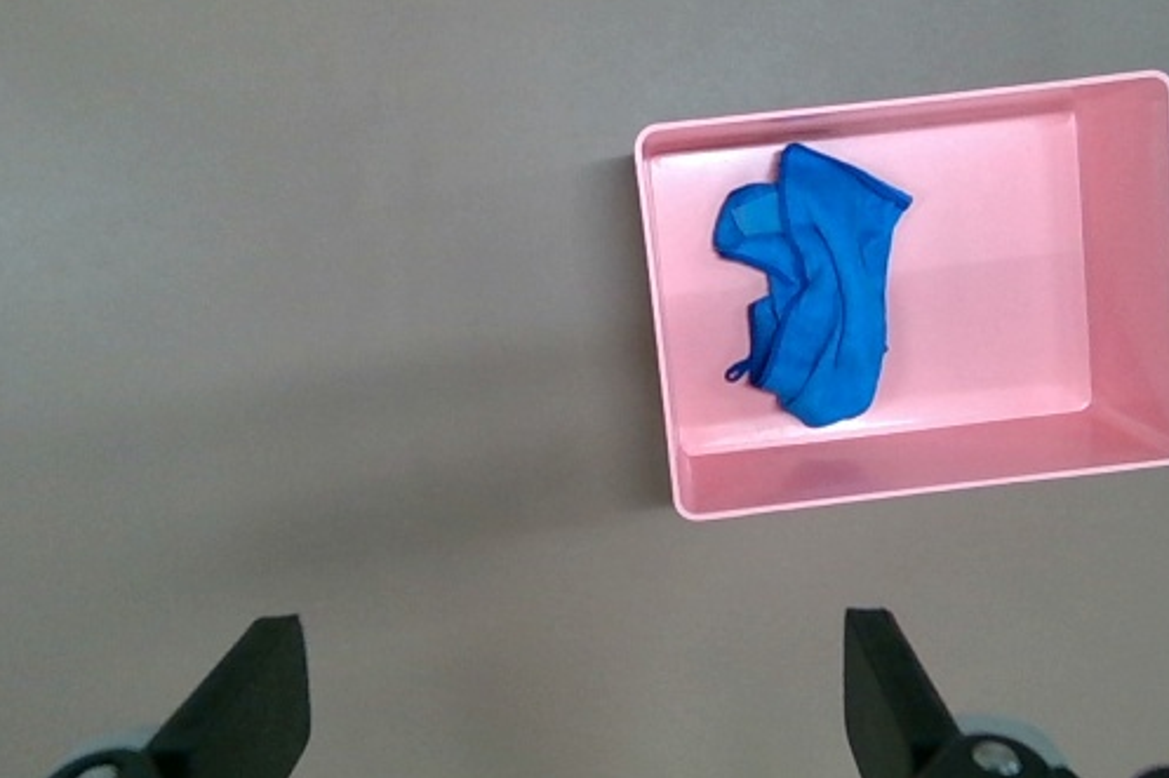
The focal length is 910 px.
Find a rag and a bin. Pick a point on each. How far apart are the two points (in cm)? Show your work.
Rag: pixel (817, 280), depth ≈ 60.8 cm
Bin: pixel (1123, 280), depth ≈ 59.7 cm
Offset across the image ≈ 20.0 cm
Depth offset = 60.8 − 59.7 = 1.1 cm
Straight-line distance = √(offset across the image² + depth offset²) = √(20.0² + 1.1²) = 20.0 cm
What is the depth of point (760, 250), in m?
0.611
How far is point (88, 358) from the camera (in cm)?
64.8
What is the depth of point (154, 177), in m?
0.632
